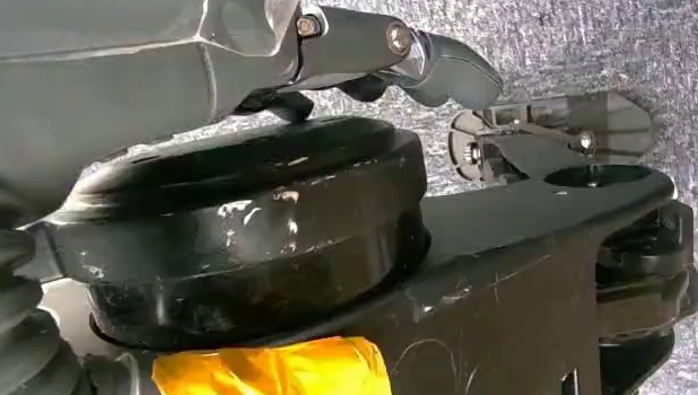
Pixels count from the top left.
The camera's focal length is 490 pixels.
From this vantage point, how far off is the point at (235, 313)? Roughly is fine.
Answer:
roughly 0.08 metres
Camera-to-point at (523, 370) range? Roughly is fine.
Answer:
roughly 0.11 metres
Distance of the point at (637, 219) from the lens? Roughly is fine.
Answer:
roughly 0.13 metres
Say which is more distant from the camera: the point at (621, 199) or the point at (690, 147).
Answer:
the point at (690, 147)
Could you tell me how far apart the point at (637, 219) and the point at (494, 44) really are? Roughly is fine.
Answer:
roughly 0.26 metres
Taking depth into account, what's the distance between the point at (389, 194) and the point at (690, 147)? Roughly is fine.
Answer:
roughly 0.29 metres
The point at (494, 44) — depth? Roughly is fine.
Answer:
roughly 0.36 metres
